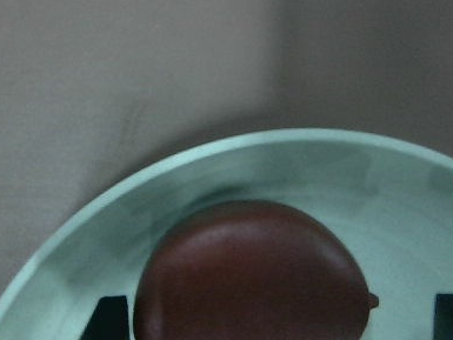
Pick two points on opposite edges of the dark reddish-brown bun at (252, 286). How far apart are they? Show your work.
Real size ≈ 6.0 cm
Edge pixels: (136, 298), (364, 276)
Size in pixels = √((364 - 136)² + (298 - 276)²) = 229 px
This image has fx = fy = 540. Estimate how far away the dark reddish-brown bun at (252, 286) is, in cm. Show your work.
Depth = focal length · real size / size in pixels = 540 · 6.0 / 229 = 14.1 cm
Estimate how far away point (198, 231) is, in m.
0.14
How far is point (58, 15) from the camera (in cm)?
17.0
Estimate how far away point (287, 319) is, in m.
0.14
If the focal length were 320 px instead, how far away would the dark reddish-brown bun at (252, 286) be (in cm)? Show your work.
Depth = focal length · real size / size in pixels = 320 · 6.0 / 229 = 8.4 cm
